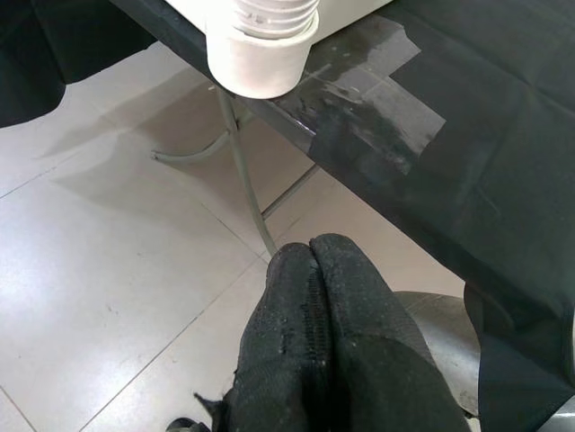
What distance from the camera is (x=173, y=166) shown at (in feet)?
3.199

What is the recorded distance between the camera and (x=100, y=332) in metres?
0.775

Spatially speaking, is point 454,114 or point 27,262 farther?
point 27,262

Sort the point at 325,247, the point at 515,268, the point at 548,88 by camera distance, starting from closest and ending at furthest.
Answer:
the point at 325,247 < the point at 515,268 < the point at 548,88

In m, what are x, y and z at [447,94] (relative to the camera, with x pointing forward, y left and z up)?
(0.261, -0.110, 0.085)

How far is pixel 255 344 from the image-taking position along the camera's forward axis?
64 millimetres

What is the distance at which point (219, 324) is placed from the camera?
0.834 meters

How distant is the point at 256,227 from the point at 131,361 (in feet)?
1.349

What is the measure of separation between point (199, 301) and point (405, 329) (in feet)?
2.746

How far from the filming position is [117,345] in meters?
0.772

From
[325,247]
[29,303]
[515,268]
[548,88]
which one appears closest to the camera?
[325,247]

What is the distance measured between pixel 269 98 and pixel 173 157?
0.813m

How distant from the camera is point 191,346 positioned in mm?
803

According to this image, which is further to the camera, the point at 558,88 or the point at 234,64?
the point at 558,88

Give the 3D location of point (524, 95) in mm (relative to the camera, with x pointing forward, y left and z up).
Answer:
(277, -174, 89)

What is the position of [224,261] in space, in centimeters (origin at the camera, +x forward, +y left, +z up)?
(89.8, 16.7, -11.5)

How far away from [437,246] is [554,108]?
0.539ft

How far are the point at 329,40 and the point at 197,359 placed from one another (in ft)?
2.390

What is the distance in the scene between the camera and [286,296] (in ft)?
0.230

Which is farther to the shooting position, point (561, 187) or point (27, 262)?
point (27, 262)

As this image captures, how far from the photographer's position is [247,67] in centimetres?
21.0

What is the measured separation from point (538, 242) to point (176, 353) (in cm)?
75.3

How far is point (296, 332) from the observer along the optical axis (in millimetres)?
63
